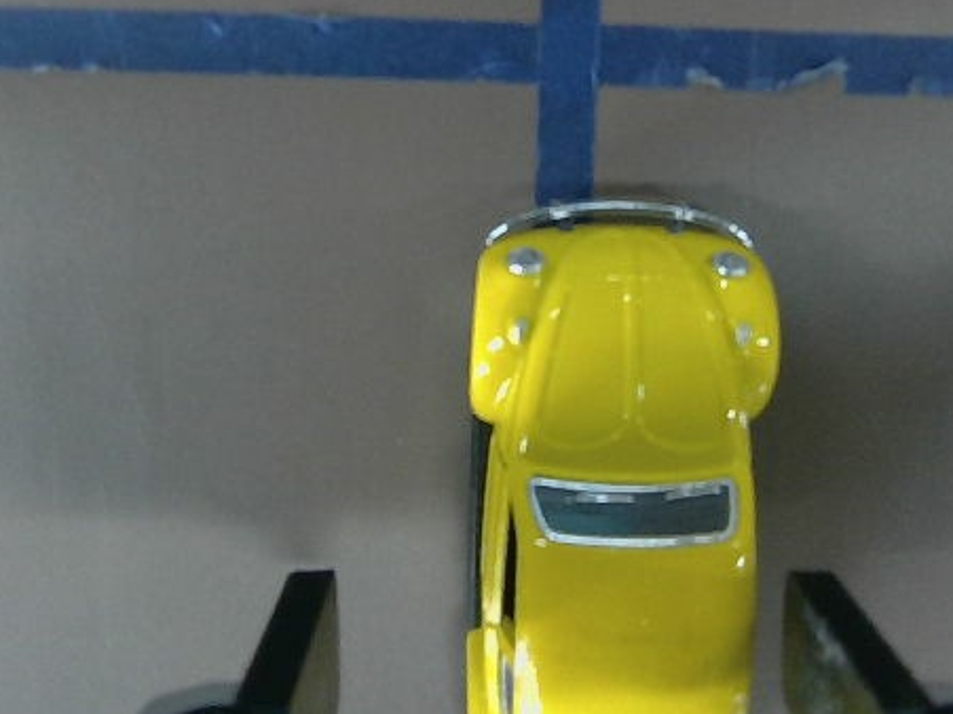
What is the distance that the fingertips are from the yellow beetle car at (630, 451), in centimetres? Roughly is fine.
4 cm
